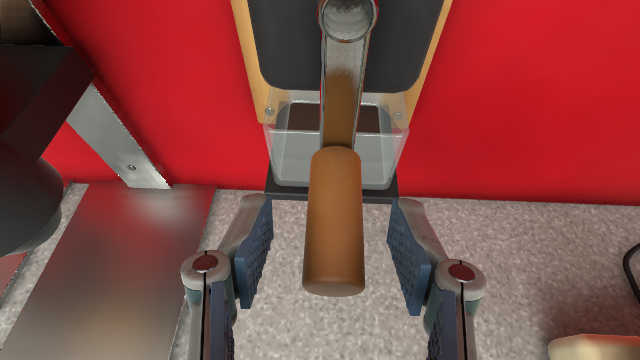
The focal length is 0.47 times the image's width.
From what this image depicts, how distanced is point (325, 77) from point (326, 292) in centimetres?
8.0

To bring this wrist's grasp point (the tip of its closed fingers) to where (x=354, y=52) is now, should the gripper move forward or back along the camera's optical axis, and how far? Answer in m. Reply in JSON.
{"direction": "back", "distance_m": 0.034}

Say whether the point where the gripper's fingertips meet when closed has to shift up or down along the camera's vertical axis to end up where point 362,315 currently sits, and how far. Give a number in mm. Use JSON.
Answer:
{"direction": "down", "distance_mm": 131}

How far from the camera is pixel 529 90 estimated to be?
281 millimetres

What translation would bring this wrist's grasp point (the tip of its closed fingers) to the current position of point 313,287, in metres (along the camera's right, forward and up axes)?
(-0.007, -0.021, -0.016)

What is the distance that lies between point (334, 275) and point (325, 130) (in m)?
0.060

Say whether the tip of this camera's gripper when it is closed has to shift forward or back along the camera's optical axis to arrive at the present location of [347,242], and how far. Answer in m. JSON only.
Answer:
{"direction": "back", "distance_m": 0.020}

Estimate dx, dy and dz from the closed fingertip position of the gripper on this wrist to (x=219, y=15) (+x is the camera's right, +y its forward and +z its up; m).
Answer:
(-0.081, 0.101, 0.149)

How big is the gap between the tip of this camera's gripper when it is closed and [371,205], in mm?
304

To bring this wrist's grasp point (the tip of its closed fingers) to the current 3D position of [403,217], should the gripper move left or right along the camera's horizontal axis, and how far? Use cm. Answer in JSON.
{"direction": "right", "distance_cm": 2.9}

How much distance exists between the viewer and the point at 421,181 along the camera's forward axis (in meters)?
0.412

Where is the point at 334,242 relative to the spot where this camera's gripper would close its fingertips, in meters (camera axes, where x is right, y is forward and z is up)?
(0.001, -0.021, 0.001)

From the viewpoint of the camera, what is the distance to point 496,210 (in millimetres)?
427

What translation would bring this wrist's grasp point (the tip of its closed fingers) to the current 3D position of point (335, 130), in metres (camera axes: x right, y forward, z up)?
(0.002, -0.003, 0.044)

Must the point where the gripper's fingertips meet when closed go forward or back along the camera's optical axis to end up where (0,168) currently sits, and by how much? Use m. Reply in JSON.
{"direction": "forward", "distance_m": 0.057}

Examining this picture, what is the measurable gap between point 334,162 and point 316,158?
10 mm

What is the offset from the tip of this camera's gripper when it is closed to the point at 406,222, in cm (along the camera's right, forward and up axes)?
(3.0, -1.2, 0.7)

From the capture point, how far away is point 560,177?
39.0 centimetres

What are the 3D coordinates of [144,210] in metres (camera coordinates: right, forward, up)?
(-0.236, 0.415, -0.041)

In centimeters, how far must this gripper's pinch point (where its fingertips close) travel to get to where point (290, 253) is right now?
27.1
